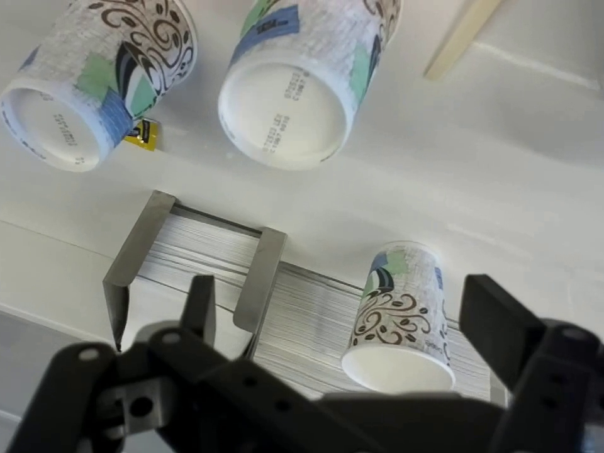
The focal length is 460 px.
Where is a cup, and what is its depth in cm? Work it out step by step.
Pixel: (396, 359)
Edge pixels: (356, 319), (445, 315)
Size in the image = √((445 − 356)² + (319 − 315)²) = 89 px
True size ≈ 6.9 cm
Distance from the camera = focal length × true size / size in the image = 460 × 6.9 / 89 = 35.7 cm
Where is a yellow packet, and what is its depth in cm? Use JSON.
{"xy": [144, 140], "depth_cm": 39.8}
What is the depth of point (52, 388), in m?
0.10
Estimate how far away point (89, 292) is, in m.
0.57
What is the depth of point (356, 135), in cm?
34.2
